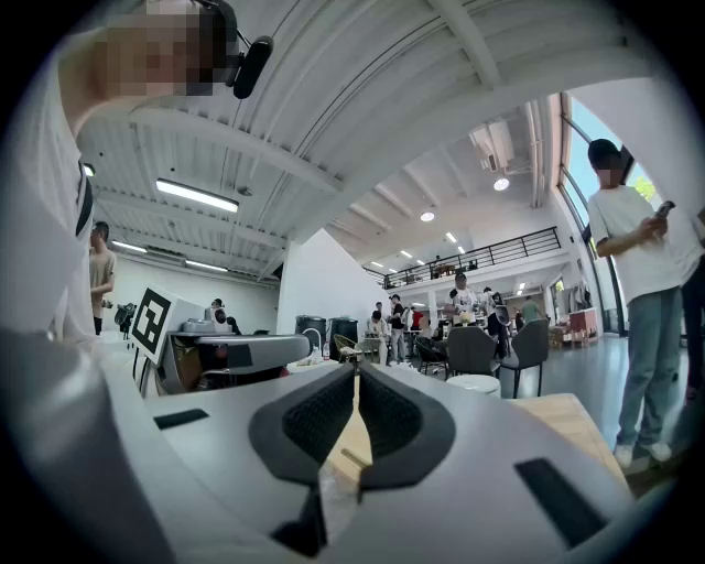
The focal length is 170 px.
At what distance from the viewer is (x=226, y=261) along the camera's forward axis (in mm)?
3935

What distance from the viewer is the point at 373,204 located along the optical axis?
18.187 ft

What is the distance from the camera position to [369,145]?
1507 mm

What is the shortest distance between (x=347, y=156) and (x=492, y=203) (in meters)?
5.834

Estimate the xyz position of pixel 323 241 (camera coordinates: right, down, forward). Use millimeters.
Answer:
(-758, -963, 3821)

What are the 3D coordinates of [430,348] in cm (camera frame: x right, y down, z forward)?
(101.9, 90.3, 207.6)

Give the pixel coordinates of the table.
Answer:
[567, 424]

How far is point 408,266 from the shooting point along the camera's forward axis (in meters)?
6.964

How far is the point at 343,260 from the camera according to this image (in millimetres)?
4317

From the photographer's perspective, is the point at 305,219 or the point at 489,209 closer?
the point at 305,219

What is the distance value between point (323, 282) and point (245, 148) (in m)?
2.846

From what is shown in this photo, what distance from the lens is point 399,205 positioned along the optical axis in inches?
220.41

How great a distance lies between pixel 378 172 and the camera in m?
1.573

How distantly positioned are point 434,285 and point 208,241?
23.703ft

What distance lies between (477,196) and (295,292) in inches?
264.61

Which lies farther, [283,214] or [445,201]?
[445,201]

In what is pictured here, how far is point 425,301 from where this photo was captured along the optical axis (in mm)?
6272

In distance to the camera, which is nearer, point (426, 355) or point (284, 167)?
point (284, 167)
